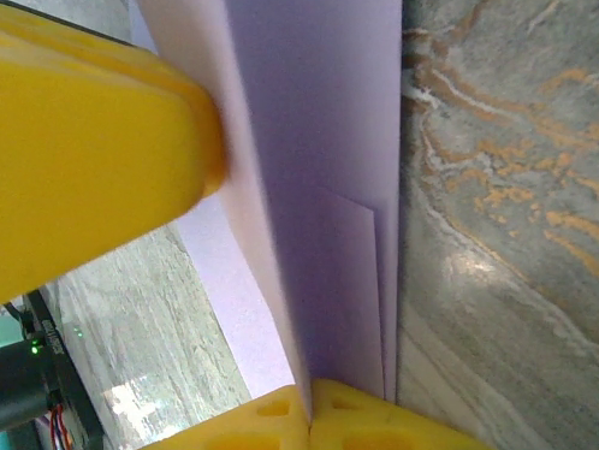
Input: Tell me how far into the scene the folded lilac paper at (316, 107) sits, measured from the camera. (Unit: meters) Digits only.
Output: 0.071
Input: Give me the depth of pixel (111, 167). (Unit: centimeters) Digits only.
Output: 5.7
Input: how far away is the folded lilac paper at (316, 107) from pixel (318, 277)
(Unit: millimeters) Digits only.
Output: 28
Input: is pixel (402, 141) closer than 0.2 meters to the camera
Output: Yes
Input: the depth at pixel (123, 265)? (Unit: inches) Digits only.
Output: 7.6
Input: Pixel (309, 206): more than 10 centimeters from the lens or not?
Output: No
